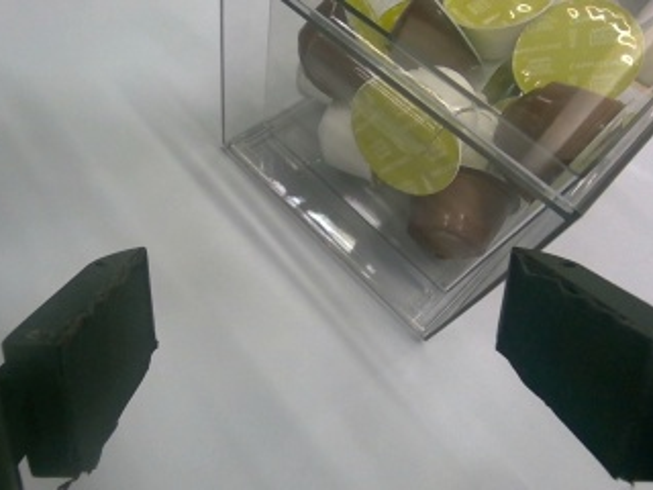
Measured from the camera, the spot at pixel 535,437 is 20.7 centimeters away.
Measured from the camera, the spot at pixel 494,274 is 16.1 centimeters away.
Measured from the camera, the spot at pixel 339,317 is 21.6 centimeters away.
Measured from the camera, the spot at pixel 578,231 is 27.3 centimeters away.
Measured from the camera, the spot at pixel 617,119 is 17.2 centimeters away.
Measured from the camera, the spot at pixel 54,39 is 27.3 centimeters away.
